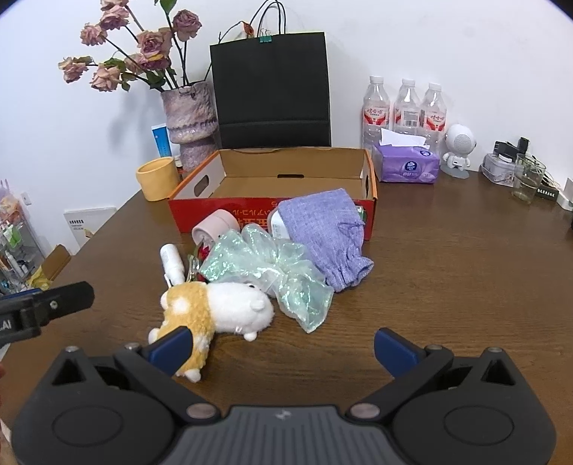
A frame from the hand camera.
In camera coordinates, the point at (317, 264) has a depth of 12.6in.
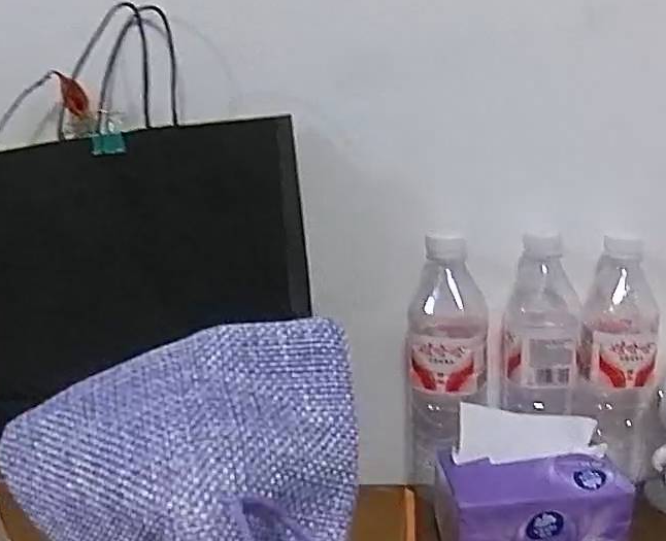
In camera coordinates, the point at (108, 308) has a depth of 21.8in.
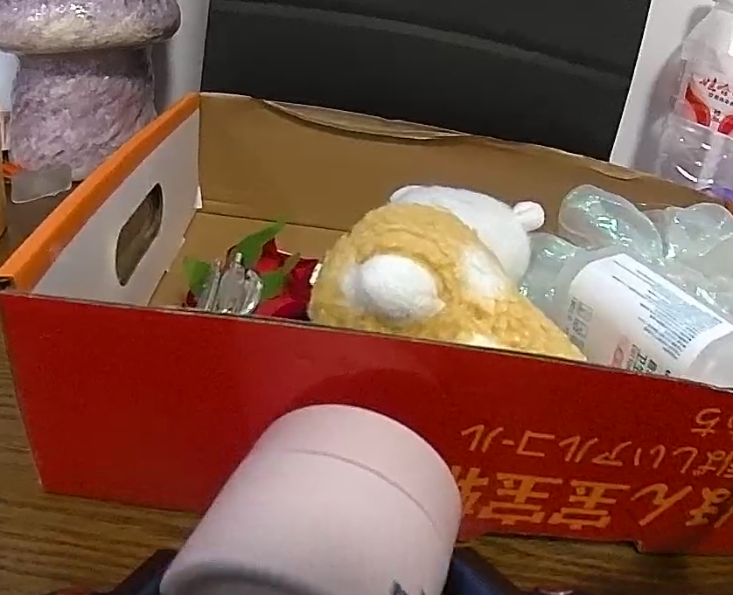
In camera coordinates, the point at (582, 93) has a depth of 14.7in.
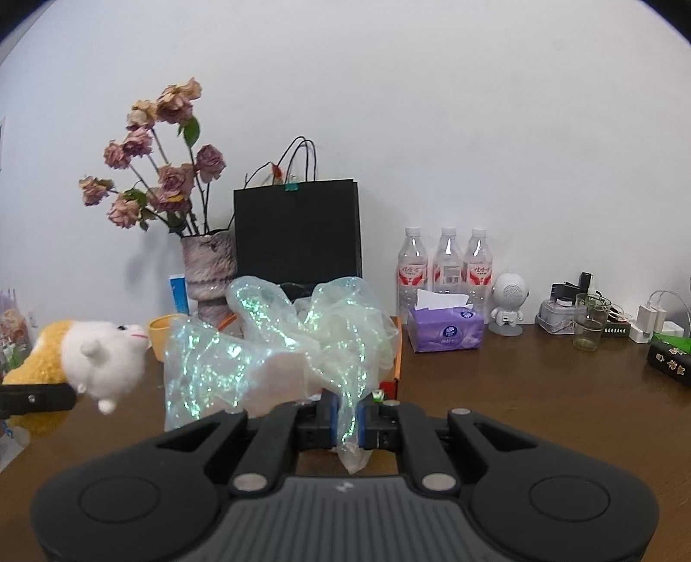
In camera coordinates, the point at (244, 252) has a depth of 25.2in.
